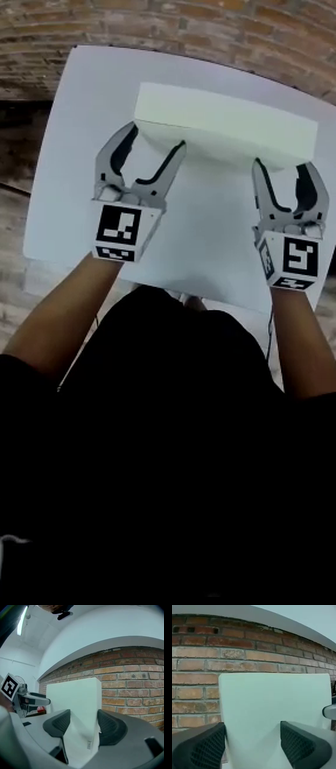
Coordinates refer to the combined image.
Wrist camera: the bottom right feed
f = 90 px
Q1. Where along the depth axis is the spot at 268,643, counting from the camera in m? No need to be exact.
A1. approx. 0.47 m

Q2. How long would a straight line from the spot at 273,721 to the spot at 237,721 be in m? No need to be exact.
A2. approx. 0.04 m

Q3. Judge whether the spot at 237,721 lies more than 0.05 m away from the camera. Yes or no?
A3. yes

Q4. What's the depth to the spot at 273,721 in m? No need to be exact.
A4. approx. 0.10 m

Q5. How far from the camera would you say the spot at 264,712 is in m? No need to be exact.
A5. approx. 0.10 m

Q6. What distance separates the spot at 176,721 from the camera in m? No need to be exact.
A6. approx. 0.29 m

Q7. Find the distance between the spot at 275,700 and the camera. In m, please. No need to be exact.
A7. approx. 0.10 m

